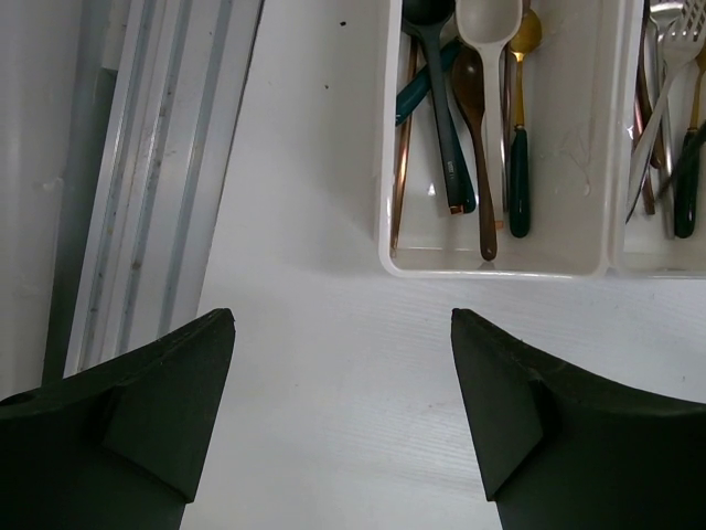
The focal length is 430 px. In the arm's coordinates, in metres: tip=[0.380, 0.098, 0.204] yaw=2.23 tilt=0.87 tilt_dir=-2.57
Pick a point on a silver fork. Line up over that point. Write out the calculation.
Silver fork: pixel (685, 38)
Going straight down, the gripper lands at: (325, 286)
Gap right in the image ~ 0.289 m
Gap up in the image ~ 0.195 m
Image right, in the arm's axes = (cos(yaw), sin(yaw)) = (cos(2.23), sin(2.23)) = (-0.612, 0.790)
Image up, in the arm's axes = (-sin(yaw), cos(yaw)) = (-0.790, -0.612)
Move = gap right * image right + gap up * image up = 0.289 * (-0.612, 0.790) + 0.195 * (-0.790, -0.612) = (-0.331, 0.109) m
Target = tip + move = (0.380, 0.098) + (-0.331, 0.109) = (0.049, 0.207) m
Length of the move = sqrt((-0.331)**2 + 0.109**2) = 0.348 m
Lined up already (within 0.02 m)? 0.348 >= 0.02, so no
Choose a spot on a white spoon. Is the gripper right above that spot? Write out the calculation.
White spoon: pixel (489, 22)
Going straight down, the gripper lands at: (325, 286)
Gap right in the image ~ 0.114 m
Gap up in the image ~ 0.185 m
Image right, in the arm's axes = (cos(yaw), sin(yaw)) = (cos(2.23), sin(2.23)) = (-0.612, 0.790)
Image up, in the arm's axes = (-sin(yaw), cos(yaw)) = (-0.790, -0.612)
Move = gap right * image right + gap up * image up = 0.114 * (-0.612, 0.790) + 0.185 * (-0.790, -0.612) = (-0.216, -0.023) m
Target = tip + move = (0.380, 0.098) + (-0.216, -0.023) = (0.164, 0.075) m
Length of the move = sqrt((-0.216)**2 + (-0.023)**2) = 0.217 m
Lined up (within 0.02 m)? 0.217 >= 0.02, so no
